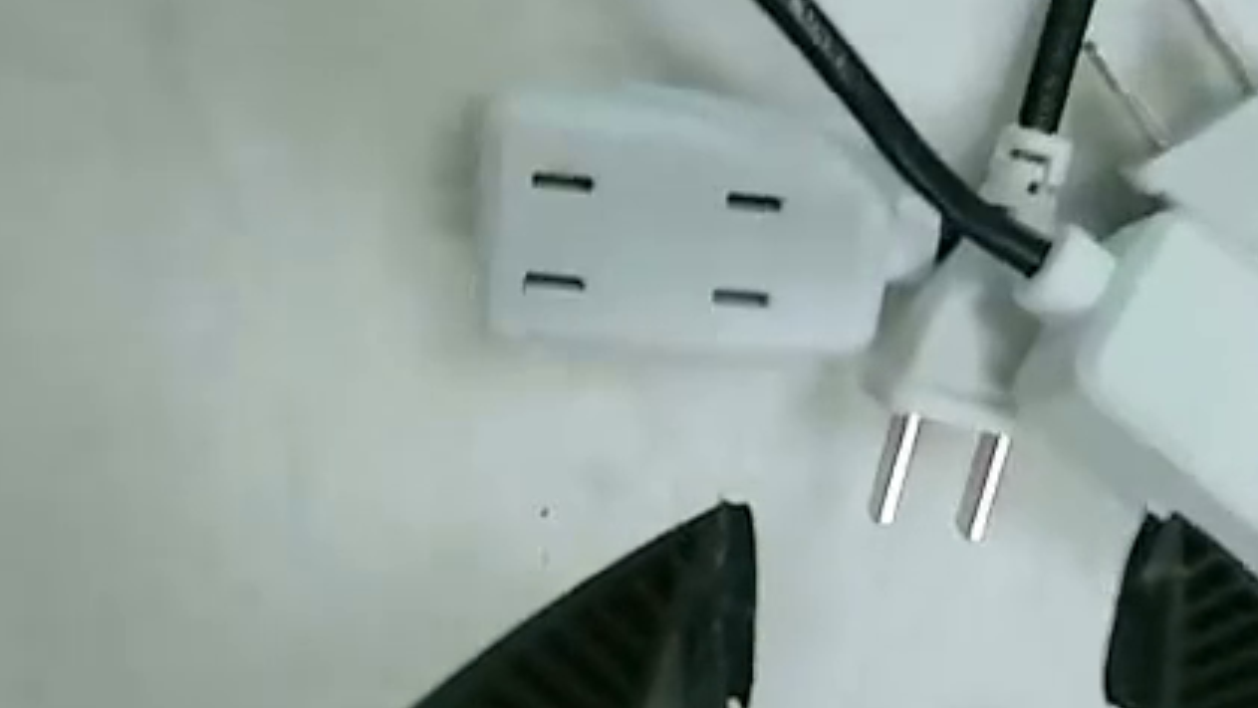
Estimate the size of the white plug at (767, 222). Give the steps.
True size ≈ 5.6 cm
Endpoints: (482, 212), (936, 229)
Apparent size = √((936 − 482)² + (229 − 212)²) = 454 px
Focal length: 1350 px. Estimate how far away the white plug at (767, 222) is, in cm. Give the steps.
Depth = focal length × true size ÷ apparent size = 1350 × 5.6 ÷ 454 = 16.7 cm
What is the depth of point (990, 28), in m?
0.168
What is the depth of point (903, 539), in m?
0.193
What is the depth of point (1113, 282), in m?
0.164
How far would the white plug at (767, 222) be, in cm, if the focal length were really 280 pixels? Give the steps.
Depth = focal length × true size ÷ apparent size = 280 × 5.6 ÷ 454 = 3.5 cm
